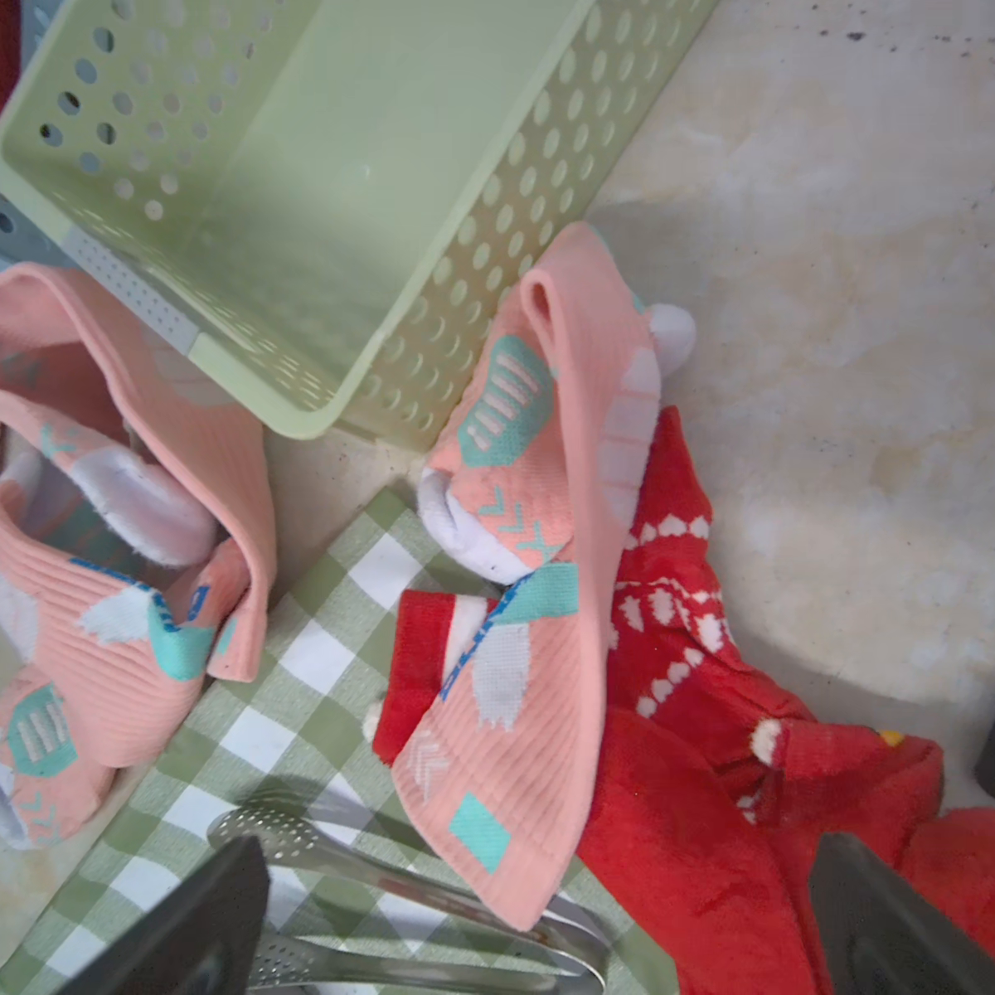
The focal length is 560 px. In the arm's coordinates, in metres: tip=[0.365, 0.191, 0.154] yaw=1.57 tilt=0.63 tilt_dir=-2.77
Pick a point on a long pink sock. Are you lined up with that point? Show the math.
Long pink sock: at (516, 690)
Spot straight below the gripper: (618, 730)
Offset right in the image ≈ -0.037 m
Offset up in the image ≈ 0.009 m
Image right, in the arm's axes = (cos(yaw), sin(yaw)) = (cos(1.57), sin(1.57)) = (0.001, 1.000)
Image up, in the arm's axes = (-sin(yaw), cos(yaw)) = (-1.000, 0.001)
Move = offset right × image right + offset up × image up = -0.037 × (0.001, 1.000) + 0.009 × (-1.000, 0.001) = (-0.009, -0.037) m
New position = tip + move = (0.365, 0.191) + (-0.009, -0.037) = (0.356, 0.154) m
Distance to move = √((-0.009)² + (-0.037)²) = 0.038 m
Lined up (within 0.02 m)? 0.038 ≥ 0.02, so no
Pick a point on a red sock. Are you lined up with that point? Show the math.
Red sock: at (706, 845)
Spot straight below the gripper: (618, 730)
Offset right in the image ≈ 0.027 m
Offset up in the image ≈ -0.031 m
Image right, in the arm's axes = (cos(yaw), sin(yaw)) = (cos(1.57), sin(1.57)) = (0.001, 1.000)
Image up, in the arm's axes = (-sin(yaw), cos(yaw)) = (-1.000, 0.001)
Move = offset right × image right + offset up × image up = 0.027 × (0.001, 1.000) + (-0.031) × (-1.000, 0.001) = (0.031, 0.027) m
New position = tip + move = (0.365, 0.191) + (0.031, 0.027) = (0.396, 0.218) m
Distance to move = √(0.031² + 0.027²) = 0.041 m
Lined up (within 0.02 m)? 0.041 ≥ 0.02, so no
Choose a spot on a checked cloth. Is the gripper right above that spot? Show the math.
Checked cloth: at (293, 654)
Spot straight below the gripper: (618, 730)
Offset right in the image ≈ -0.145 m
Offset up in the image ≈ 0.016 m
Image right, in the arm's axes = (cos(yaw), sin(yaw)) = (cos(1.57), sin(1.57)) = (0.001, 1.000)
Image up, in the arm's axes = (-sin(yaw), cos(yaw)) = (-1.000, 0.001)
Move = offset right × image right + offset up × image up = -0.145 × (0.001, 1.000) + 0.016 × (-1.000, 0.001) = (-0.016, -0.145) m
New position = tip + move = (0.365, 0.191) + (-0.016, -0.145) = (0.349, 0.046) m
Distance to move = √((-0.016)² + (-0.145)²) = 0.146 m
Lined up (within 0.02 m)? 0.146 ≥ 0.02, so no
